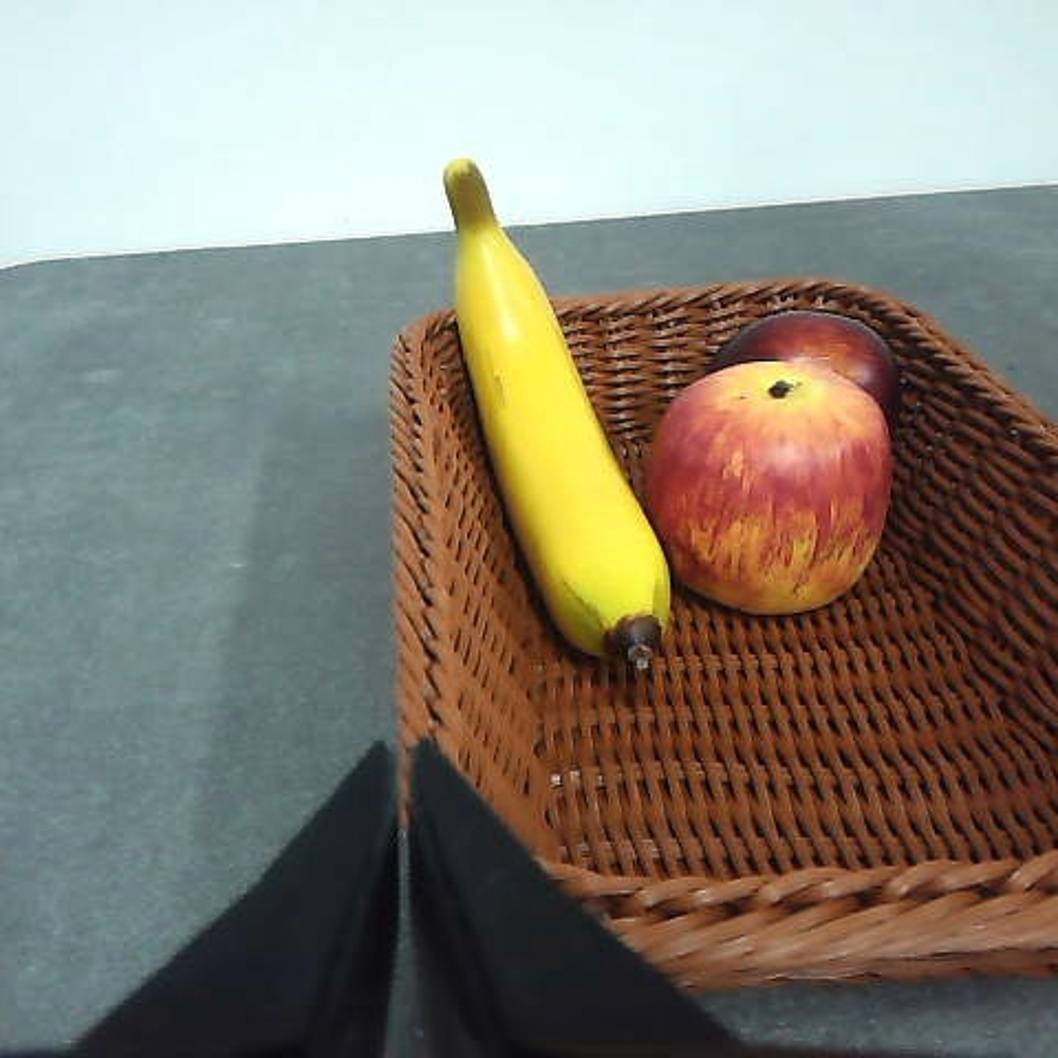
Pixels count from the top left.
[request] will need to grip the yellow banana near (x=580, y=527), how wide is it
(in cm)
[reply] Around 3.7 cm.
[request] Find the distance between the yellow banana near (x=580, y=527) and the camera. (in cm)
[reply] Around 28.4 cm.
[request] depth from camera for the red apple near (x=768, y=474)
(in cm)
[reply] Around 27.7 cm.
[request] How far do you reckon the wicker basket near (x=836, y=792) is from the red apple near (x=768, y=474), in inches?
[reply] Around 3.3 in.
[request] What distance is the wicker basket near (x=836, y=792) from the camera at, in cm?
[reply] Around 25.3 cm.
